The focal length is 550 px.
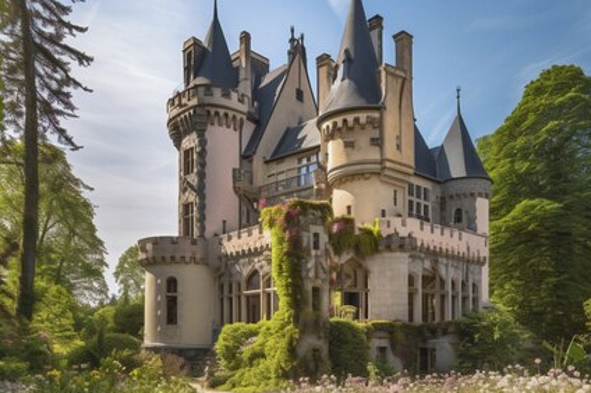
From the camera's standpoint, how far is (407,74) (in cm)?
3135

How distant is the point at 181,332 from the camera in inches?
1347

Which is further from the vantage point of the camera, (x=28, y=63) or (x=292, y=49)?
(x=292, y=49)

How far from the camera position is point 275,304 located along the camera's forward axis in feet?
98.4

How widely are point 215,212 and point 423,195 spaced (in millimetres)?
13510

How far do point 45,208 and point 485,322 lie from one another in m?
36.0

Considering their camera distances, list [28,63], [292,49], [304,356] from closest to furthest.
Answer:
[304,356] < [28,63] < [292,49]

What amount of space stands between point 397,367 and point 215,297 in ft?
45.6

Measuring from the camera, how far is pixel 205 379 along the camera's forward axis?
2866cm

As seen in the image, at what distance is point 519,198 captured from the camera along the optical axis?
1409 inches

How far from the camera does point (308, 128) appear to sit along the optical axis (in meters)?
36.6

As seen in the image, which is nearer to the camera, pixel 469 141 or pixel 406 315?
pixel 406 315

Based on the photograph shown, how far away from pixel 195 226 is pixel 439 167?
16.3 meters

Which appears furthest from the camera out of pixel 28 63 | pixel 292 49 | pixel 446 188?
pixel 292 49

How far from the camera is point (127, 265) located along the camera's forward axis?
66.1 m

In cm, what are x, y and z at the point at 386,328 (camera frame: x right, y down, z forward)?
(441, 636, 2588)

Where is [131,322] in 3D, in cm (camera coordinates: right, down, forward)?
(-1312, 1013, 4373)

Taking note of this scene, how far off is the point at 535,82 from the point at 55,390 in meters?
34.0

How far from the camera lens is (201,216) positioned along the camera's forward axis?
36.1 meters

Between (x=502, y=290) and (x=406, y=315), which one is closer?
(x=406, y=315)

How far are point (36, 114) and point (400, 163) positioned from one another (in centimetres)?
1896

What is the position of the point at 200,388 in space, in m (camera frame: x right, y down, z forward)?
(-4.82, 9.69, 27.21)

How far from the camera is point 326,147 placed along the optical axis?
31957 mm
